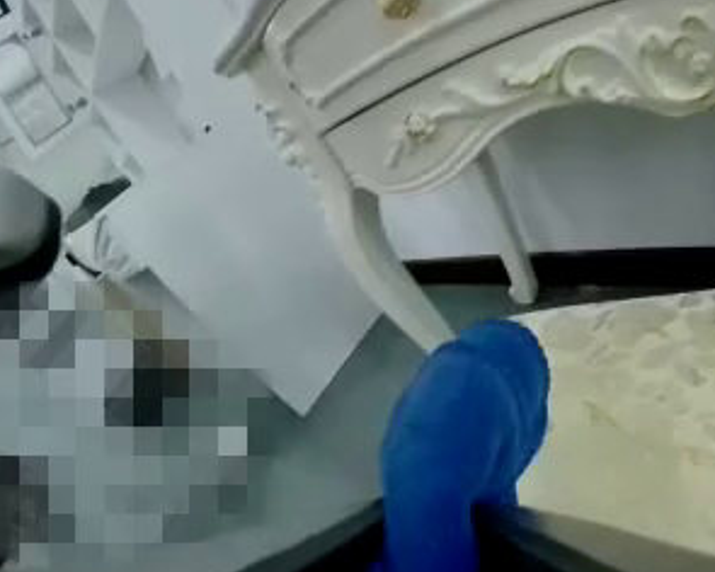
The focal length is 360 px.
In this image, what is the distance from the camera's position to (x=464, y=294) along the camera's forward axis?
106.7cm

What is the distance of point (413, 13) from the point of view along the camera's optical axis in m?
0.236

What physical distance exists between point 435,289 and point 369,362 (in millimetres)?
321

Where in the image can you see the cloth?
[459, 442]

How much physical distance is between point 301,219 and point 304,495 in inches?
30.08

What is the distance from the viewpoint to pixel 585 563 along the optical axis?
5.1cm

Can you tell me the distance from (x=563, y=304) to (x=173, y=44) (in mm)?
1176

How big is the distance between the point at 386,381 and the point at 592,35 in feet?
3.027

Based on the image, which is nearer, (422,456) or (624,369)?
(422,456)

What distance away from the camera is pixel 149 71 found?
1.316m

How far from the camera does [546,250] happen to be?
2.708ft

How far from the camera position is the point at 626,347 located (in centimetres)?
18.2

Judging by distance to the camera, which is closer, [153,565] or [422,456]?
[422,456]

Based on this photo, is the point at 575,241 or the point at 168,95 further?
the point at 168,95

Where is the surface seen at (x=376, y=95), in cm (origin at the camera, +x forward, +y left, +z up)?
(30.7, -1.3, 16.7)

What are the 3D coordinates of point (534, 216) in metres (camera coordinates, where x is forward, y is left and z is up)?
(0.786, -0.408, 0.170)

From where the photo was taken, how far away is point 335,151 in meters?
0.430

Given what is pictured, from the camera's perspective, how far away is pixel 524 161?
713 mm
